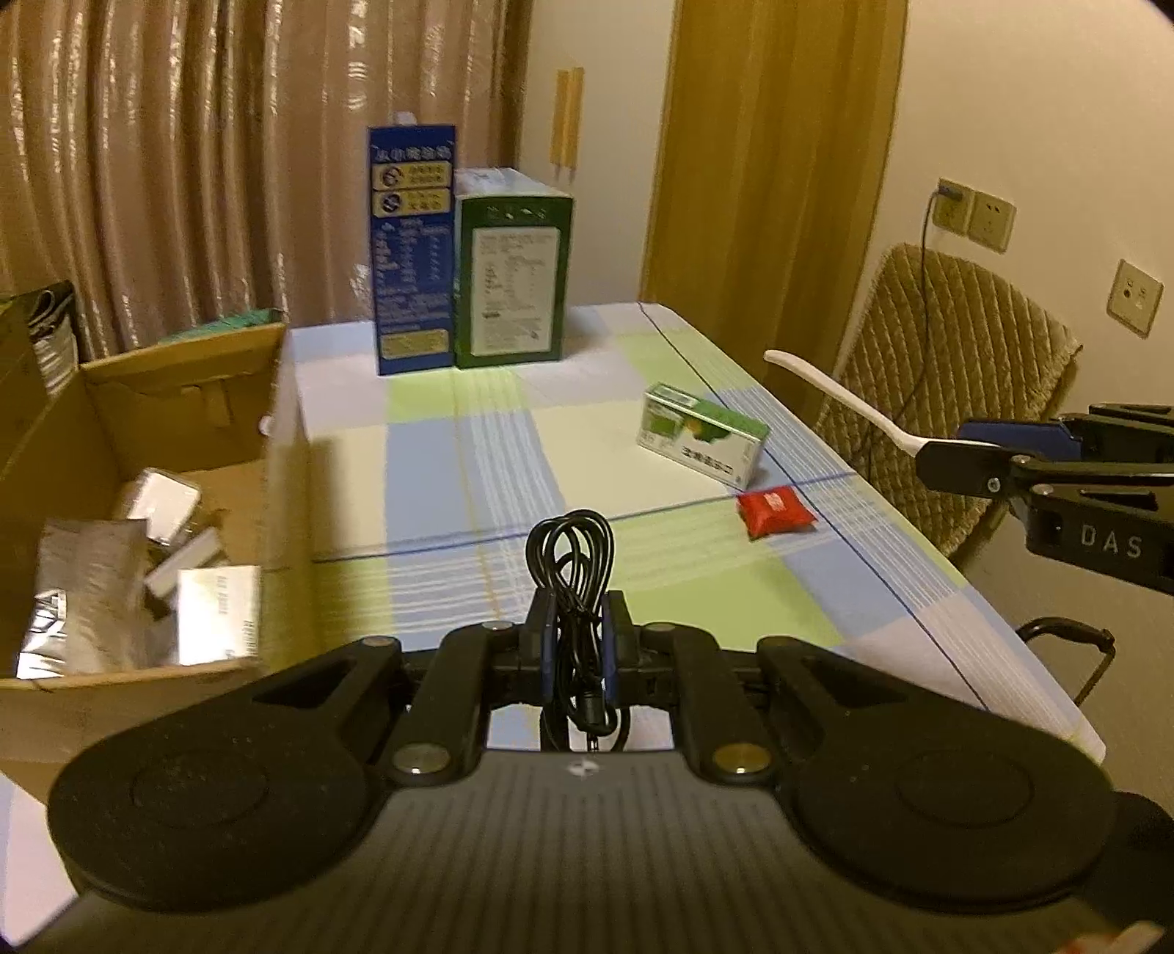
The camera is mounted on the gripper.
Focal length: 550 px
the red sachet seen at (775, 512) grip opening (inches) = 1.6
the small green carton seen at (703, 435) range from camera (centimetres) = 48.2
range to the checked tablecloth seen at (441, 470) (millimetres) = 471
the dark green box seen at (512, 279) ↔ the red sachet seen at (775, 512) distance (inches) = 14.5
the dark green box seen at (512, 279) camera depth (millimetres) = 576
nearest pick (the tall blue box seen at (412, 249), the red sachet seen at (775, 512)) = red sachet
